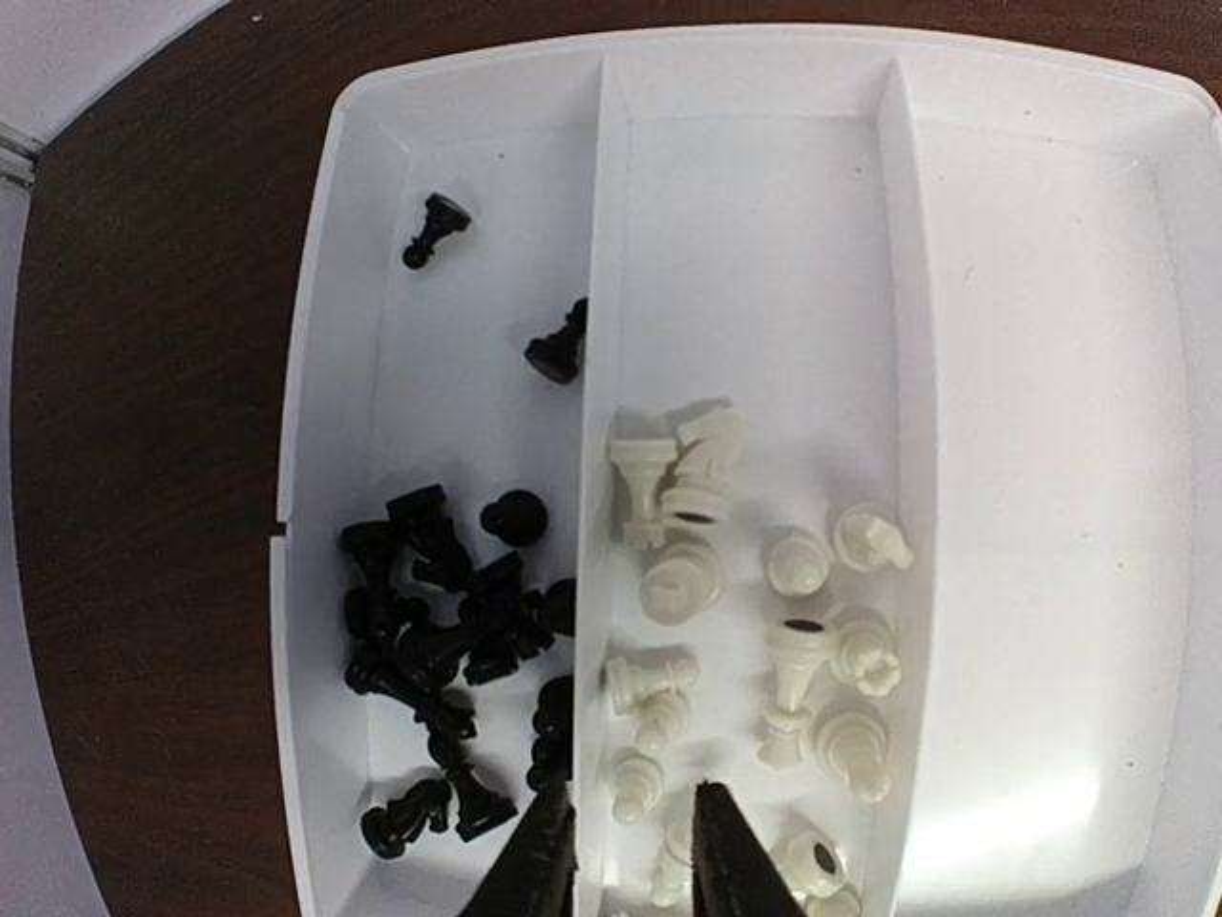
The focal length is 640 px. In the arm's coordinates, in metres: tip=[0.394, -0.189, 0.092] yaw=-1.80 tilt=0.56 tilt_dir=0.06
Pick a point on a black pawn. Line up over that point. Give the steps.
Black pawn: at (516, 520)
Where the gripper would land: (680, 706)
Error right in the picture: about -0.044 m
Error up in the picture: about 0.049 m
Picture right, in the arm's axes = (cos(yaw), sin(yaw)) = (cos(-1.80), sin(-1.80)) = (-0.227, -0.974)
Picture up, in the arm's axes = (-sin(yaw), cos(yaw)) = (0.974, -0.227)
Move = error right * picture right + error up * picture up = -0.044 * (-0.227, -0.974) + 0.049 * (0.974, -0.227) = (0.058, 0.032) m
New position = tip + move = (0.394, -0.189) + (0.058, 0.032) = (0.452, -0.157) m
Length of the move = sqrt(0.058^2 + 0.032^2) = 0.066 m
Lined up before the move (within 0.02 m)? 0.066 >= 0.02, so no
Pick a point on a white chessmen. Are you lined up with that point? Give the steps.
White chessmen: at (684, 581)
Where the gripper would land: (680, 706)
Error right in the picture: about 0.001 m
Error up in the picture: about 0.034 m
Picture right, in the arm's axes = (cos(yaw), sin(yaw)) = (cos(-1.80), sin(-1.80)) = (-0.227, -0.974)
Picture up, in the arm's axes = (-sin(yaw), cos(yaw)) = (0.974, -0.227)
Move = error right * picture right + error up * picture up = 0.001 * (-0.227, -0.974) + 0.034 * (0.974, -0.227) = (0.033, -0.009) m
New position = tip + move = (0.394, -0.189) + (0.033, -0.009) = (0.427, -0.198) m
Length of the move = sqrt(0.033^2 + (-0.009)^2) = 0.034 m
Lined up (within 0.02 m)? 0.034 >= 0.02, so no
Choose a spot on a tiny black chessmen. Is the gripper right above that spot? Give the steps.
Tiny black chessmen: at (447, 218)
Where the gripper would land: (680, 706)
Error right in the picture: about -0.068 m
Error up in the picture: about 0.138 m
Picture right, in the arm's axes = (cos(yaw), sin(yaw)) = (cos(-1.80), sin(-1.80)) = (-0.227, -0.974)
Picture up, in the arm's axes = (-sin(yaw), cos(yaw)) = (0.974, -0.227)
Move = error right * picture right + error up * picture up = -0.068 * (-0.227, -0.974) + 0.138 * (0.974, -0.227) = (0.150, 0.035) m
New position = tip + move = (0.394, -0.189) + (0.150, 0.035) = (0.544, -0.154) m
Length of the move = sqrt(0.150^2 + 0.035^2) = 0.154 m
Lined up (within 0.02 m)? 0.154 >= 0.02, so no
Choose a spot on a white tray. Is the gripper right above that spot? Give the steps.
White tray: at (863, 276)
Where the gripper would land: (680, 706)
Error right in the picture: about 0.052 m
Error up in the picture: about 0.117 m
Picture right, in the arm's axes = (cos(yaw), sin(yaw)) = (cos(-1.80), sin(-1.80)) = (-0.227, -0.974)
Picture up, in the arm's axes = (-sin(yaw), cos(yaw)) = (0.974, -0.227)
Move = error right * picture right + error up * picture up = 0.052 * (-0.227, -0.974) + 0.117 * (0.974, -0.227) = (0.102, -0.077) m
New position = tip + move = (0.394, -0.189) + (0.102, -0.077) = (0.496, -0.266) m
Length of the move = sqrt(0.102^2 + (-0.077)^2) = 0.128 m
Lined up (within 0.02 m)? 0.128 >= 0.02, so no
